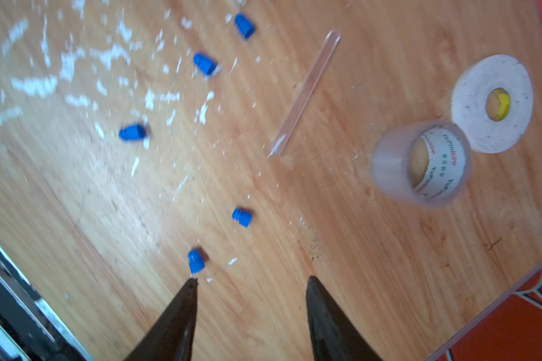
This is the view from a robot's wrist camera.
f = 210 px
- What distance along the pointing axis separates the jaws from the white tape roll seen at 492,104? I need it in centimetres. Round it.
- ~24 centimetres
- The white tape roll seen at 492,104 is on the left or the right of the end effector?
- right
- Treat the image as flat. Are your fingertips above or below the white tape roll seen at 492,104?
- below
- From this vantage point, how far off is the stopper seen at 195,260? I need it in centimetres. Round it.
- ~24 centimetres
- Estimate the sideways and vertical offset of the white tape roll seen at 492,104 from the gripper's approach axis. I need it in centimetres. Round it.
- 33 centimetres right, 3 centimetres up
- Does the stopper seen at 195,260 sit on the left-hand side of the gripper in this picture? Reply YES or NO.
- YES
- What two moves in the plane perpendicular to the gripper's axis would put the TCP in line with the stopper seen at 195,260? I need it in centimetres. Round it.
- 7 centimetres left, 10 centimetres down
